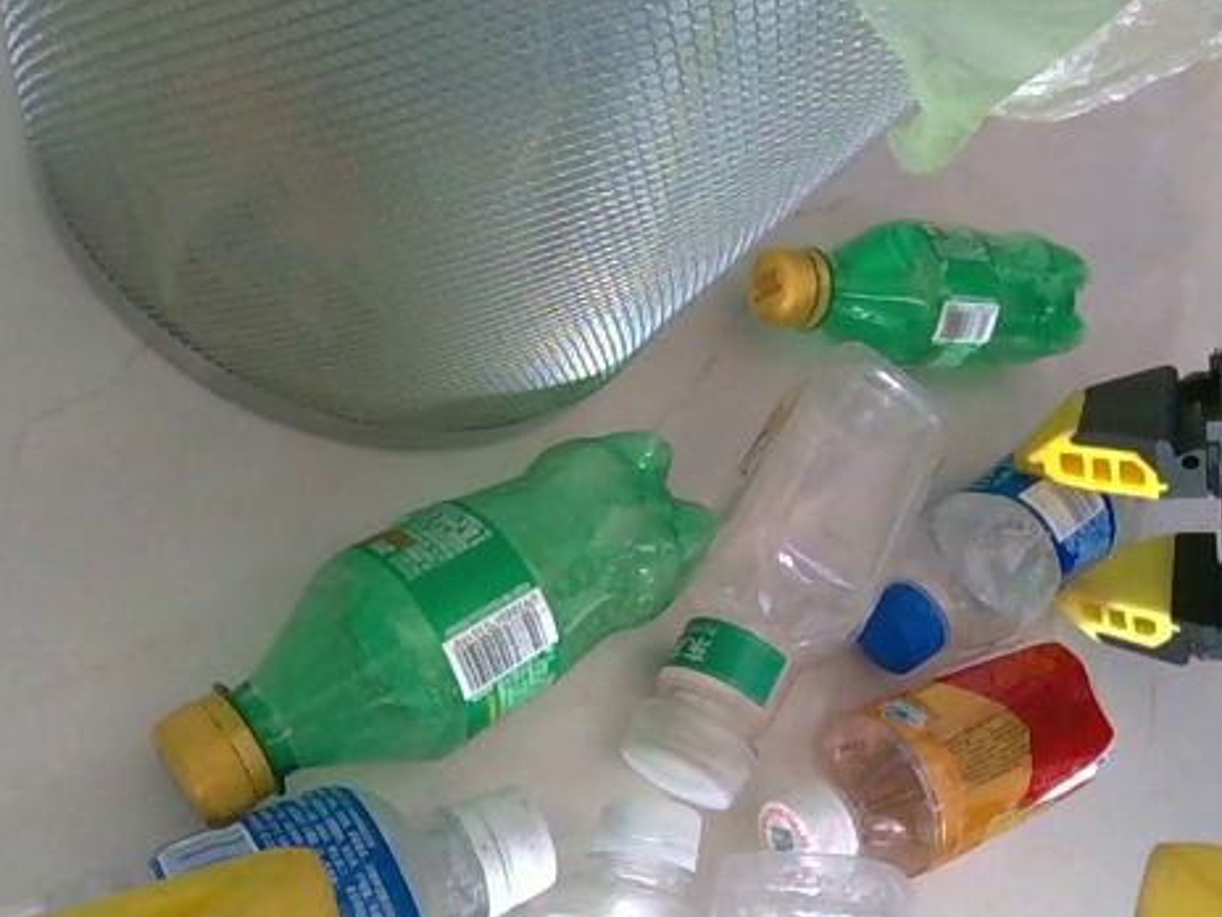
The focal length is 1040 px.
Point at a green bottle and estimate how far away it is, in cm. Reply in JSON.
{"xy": [443, 620], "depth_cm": 26.0}
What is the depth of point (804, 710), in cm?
37.9
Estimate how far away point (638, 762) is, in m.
0.325
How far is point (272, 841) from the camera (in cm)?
23.9
